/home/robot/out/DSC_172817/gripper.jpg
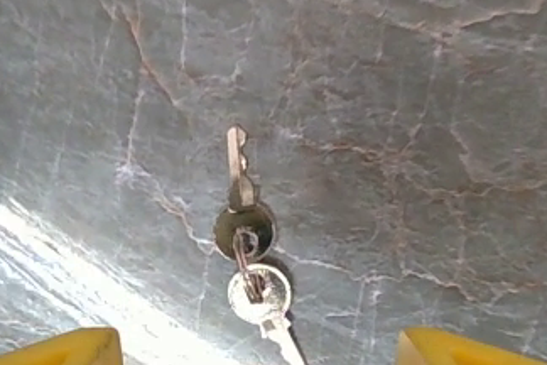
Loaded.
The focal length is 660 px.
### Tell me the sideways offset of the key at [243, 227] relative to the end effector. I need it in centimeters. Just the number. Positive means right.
-0.3

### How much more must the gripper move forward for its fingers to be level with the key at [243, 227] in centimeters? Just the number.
5.5

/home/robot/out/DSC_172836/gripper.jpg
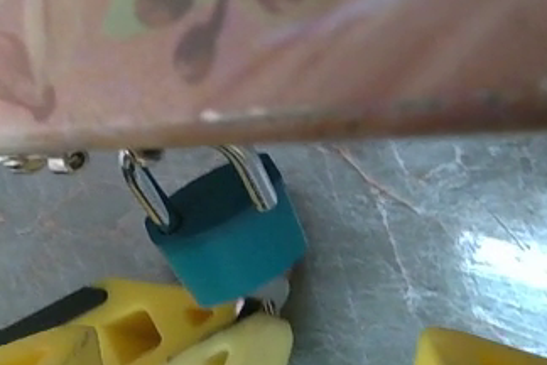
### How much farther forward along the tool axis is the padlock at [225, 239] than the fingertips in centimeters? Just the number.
2.6

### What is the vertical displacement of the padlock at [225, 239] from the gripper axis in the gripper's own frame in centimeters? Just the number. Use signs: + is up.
0.1

